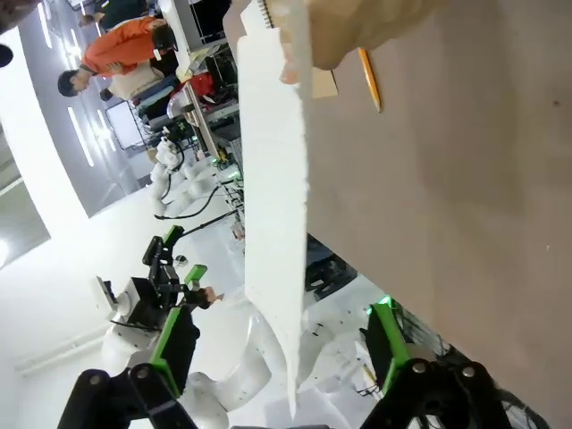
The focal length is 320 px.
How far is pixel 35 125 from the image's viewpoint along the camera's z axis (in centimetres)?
282.7

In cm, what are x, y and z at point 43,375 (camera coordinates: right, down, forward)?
(-326.8, 207.4, 312.2)

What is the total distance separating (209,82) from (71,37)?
118.55 inches

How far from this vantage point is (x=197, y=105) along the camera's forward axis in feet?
6.336

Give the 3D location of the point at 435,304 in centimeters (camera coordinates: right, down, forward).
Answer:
(20.5, 11.3, 40.4)

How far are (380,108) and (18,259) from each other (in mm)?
4379

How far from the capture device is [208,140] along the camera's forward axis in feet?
7.211

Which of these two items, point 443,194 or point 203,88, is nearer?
point 443,194

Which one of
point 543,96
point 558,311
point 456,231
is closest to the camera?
point 543,96

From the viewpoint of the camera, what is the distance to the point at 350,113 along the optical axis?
401mm

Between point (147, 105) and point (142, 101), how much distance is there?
0.263 ft

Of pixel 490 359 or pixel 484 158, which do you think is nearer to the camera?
pixel 484 158

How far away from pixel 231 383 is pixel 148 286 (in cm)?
54.6

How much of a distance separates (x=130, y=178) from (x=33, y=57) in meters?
2.796

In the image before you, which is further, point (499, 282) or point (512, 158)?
point (499, 282)

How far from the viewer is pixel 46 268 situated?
318.4cm

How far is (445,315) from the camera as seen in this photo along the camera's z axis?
39.2 centimetres

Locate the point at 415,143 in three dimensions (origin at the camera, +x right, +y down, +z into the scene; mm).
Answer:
(134, -81, 313)

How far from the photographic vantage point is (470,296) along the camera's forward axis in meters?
0.323

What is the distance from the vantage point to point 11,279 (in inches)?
118.25

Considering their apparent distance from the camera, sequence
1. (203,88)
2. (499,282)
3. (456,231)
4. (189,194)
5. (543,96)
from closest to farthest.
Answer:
1. (543,96)
2. (499,282)
3. (456,231)
4. (189,194)
5. (203,88)

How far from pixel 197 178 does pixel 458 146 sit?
7.722 ft

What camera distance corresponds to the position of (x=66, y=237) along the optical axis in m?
3.224
